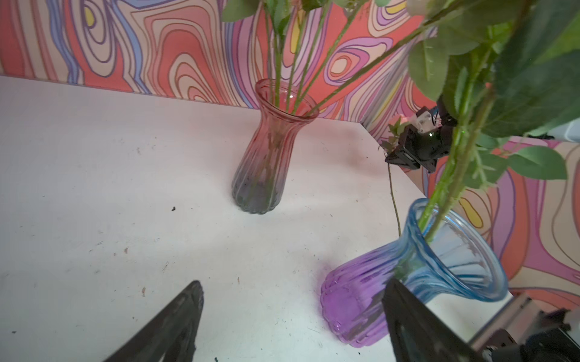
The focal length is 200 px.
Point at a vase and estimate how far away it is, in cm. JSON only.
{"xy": [468, 270], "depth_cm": 21.1}
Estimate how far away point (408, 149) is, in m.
0.439
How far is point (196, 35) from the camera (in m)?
0.520
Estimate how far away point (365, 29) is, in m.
0.673
